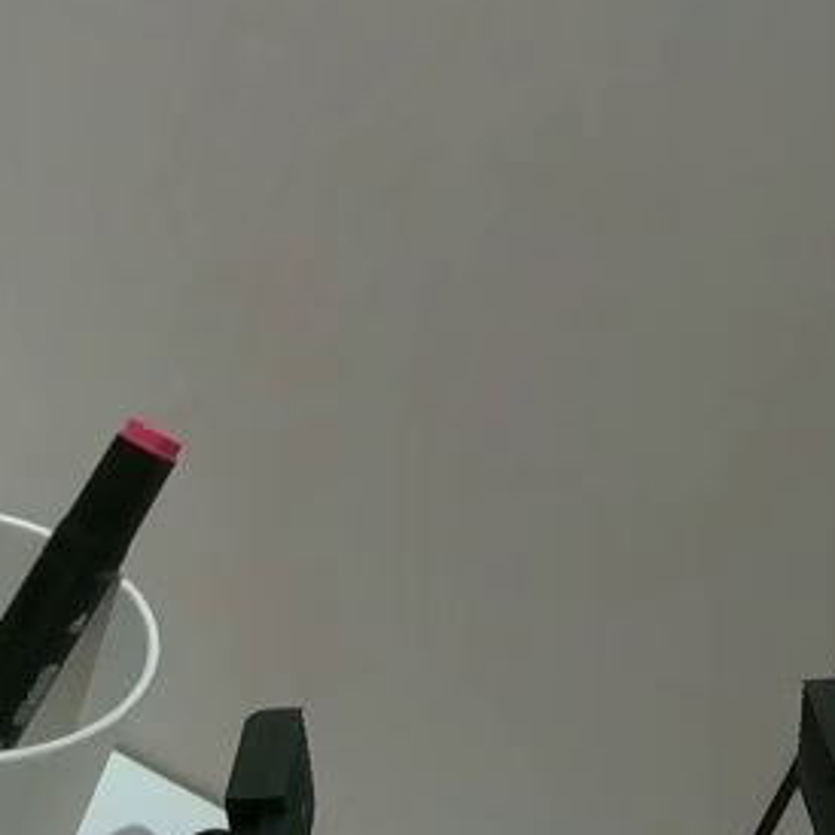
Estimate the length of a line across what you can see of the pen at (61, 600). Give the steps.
Actual span: about 1.7 cm
Edges: (26, 579), (93, 620)
Apparent span = sqrt((93 - 26)^2 + (620 - 579)^2) = 79 px
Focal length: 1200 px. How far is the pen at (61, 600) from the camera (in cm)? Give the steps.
Depth = focal length * actual span / apparent span = 1200 * 1.7 / 79 = 25.8 cm
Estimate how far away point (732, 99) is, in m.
0.278
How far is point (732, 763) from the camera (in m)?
0.324
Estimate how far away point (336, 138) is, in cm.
31.4
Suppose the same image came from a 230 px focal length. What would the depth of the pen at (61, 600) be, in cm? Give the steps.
Depth = focal length * actual span / apparent span = 230 * 1.7 / 79 = 4.9 cm
